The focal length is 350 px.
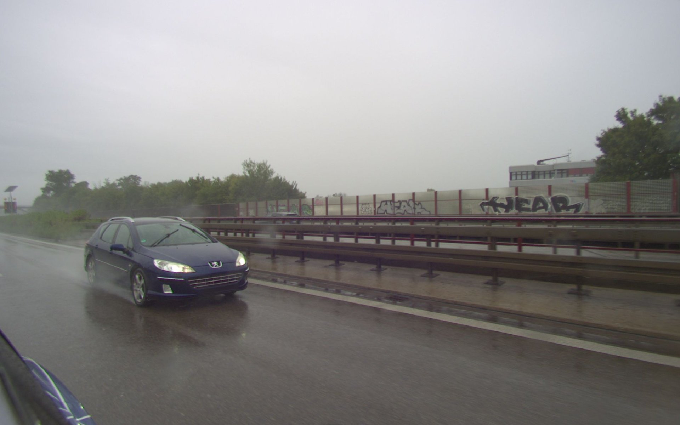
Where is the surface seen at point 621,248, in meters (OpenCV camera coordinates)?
(4.92, 0.62, 6.06)

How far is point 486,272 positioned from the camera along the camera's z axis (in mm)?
7314

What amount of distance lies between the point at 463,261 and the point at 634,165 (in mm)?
24127

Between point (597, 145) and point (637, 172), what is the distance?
360cm

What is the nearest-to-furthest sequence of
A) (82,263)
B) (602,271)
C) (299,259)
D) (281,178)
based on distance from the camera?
(602,271) → (82,263) → (299,259) → (281,178)

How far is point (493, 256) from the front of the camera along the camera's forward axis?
6.34 metres

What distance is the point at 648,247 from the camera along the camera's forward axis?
5.75 meters

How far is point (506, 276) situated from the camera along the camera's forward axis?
6995 millimetres

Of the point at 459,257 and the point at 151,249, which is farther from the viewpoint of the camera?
the point at 151,249

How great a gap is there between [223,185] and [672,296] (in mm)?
55306

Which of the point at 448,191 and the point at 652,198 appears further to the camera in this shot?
the point at 448,191

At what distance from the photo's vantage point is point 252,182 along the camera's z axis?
4743cm

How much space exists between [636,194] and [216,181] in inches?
2040

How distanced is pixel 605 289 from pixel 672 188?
19725mm

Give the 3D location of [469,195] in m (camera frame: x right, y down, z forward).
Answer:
(10.15, -1.16, 26.70)

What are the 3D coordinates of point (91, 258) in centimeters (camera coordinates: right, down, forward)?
(-523, 97, 759)

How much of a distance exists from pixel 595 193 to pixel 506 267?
20314mm

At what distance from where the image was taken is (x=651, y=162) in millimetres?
21274

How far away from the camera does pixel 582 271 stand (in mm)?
5430

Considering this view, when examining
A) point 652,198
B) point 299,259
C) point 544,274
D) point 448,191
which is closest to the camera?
point 544,274

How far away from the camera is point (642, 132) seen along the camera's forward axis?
70.6ft

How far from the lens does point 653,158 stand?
67.5 ft

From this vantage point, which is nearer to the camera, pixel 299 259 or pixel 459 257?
pixel 459 257
